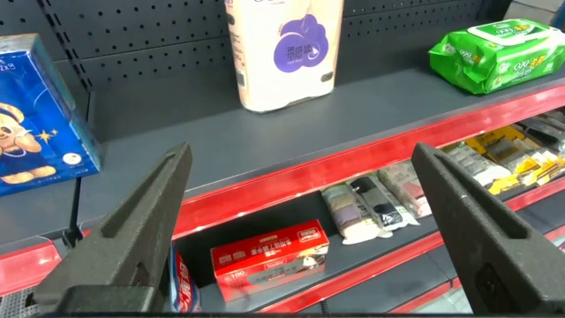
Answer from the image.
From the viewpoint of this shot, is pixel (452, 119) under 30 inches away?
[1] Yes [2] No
1
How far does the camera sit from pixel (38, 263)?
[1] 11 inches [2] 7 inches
1
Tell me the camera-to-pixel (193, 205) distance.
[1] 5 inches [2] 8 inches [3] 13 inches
3
